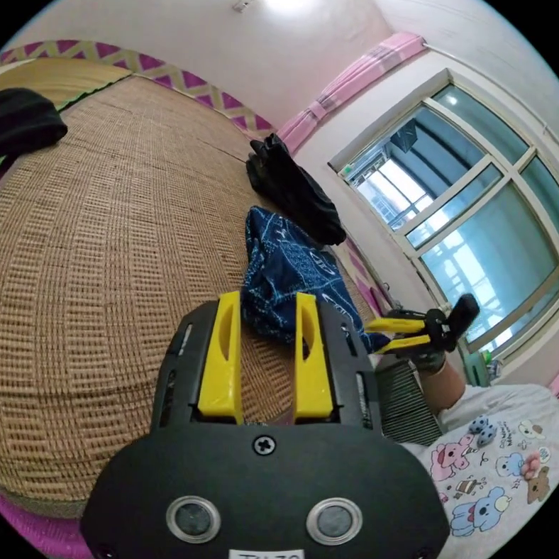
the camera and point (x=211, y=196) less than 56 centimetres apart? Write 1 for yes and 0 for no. 1
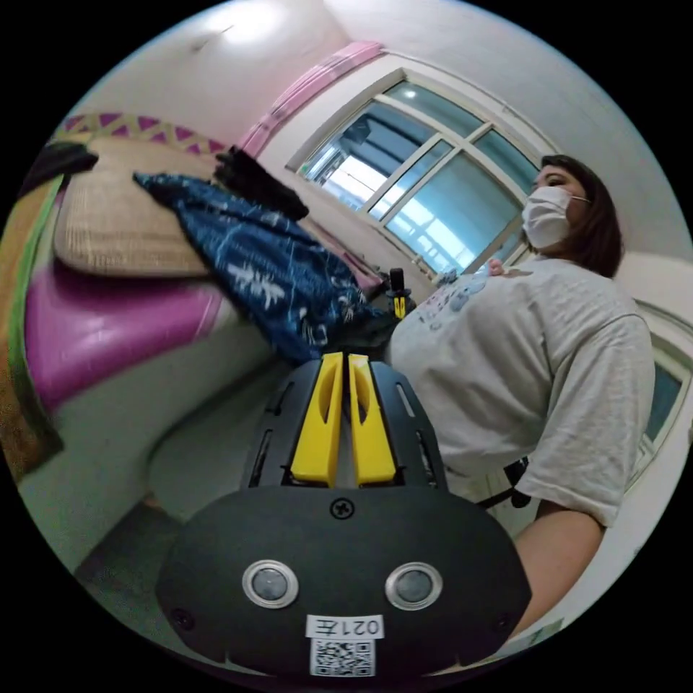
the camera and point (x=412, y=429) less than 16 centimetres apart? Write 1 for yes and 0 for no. 1
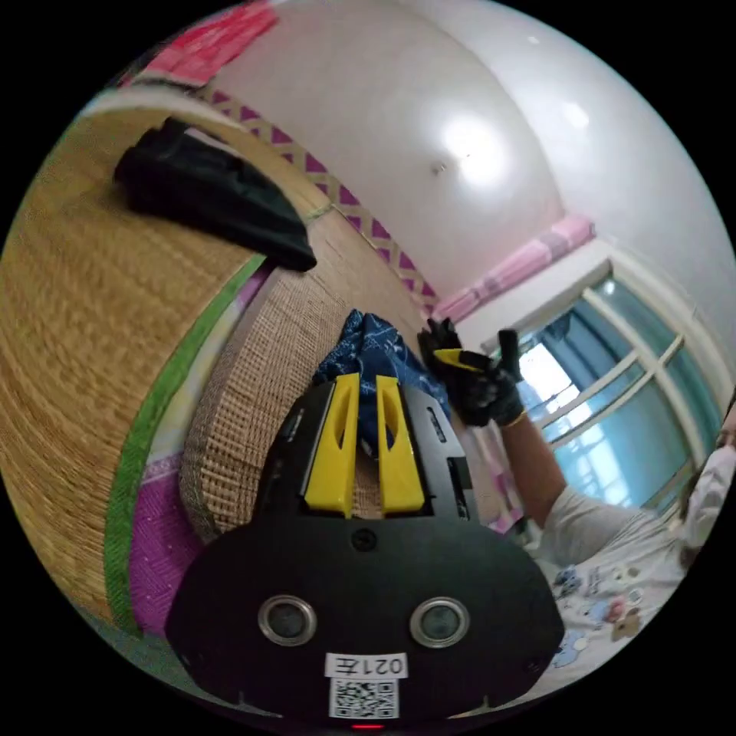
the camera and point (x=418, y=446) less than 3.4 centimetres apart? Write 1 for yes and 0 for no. 0
